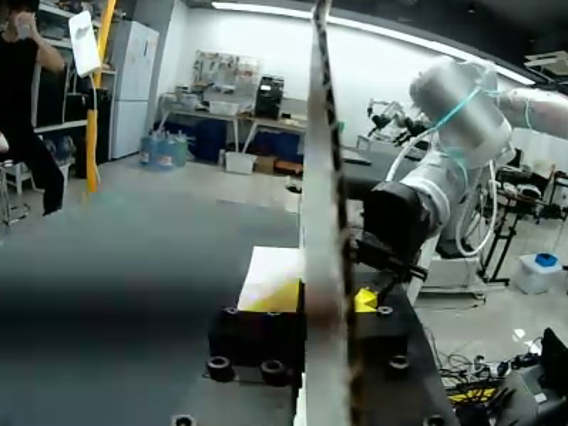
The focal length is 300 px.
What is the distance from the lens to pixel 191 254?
480 mm

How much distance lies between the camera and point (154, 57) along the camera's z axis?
151.69 inches

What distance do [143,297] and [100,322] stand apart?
0.247ft

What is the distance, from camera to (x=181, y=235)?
0.536m

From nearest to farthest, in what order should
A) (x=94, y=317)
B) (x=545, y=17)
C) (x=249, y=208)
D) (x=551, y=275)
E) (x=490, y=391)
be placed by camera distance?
(x=94, y=317) → (x=249, y=208) → (x=490, y=391) → (x=551, y=275) → (x=545, y=17)

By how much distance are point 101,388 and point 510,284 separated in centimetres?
269.8

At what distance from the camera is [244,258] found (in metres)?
0.500

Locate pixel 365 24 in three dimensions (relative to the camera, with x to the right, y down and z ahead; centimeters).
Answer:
(123.5, -291.2, 390.2)

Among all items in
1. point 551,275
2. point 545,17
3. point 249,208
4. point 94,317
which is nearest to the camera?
point 94,317

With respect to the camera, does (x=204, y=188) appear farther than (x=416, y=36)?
No

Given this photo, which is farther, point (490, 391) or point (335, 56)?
point (335, 56)

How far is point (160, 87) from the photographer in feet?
13.469

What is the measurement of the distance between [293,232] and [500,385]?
102.6 centimetres

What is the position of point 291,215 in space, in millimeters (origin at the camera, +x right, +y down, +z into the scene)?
(17, 7, 726)

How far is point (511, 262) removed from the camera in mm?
2378

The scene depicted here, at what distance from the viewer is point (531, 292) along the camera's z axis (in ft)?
5.732

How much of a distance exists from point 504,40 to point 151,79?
5.982 metres

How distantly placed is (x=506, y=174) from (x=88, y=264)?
5.430 m

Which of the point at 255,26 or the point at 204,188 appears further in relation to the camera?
the point at 255,26

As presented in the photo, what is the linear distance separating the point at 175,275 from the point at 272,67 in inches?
184.73

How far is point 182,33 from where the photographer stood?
4.244 m

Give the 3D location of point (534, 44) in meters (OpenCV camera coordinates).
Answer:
(4.287, -2.744, 3.186)

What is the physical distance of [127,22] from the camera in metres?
2.980
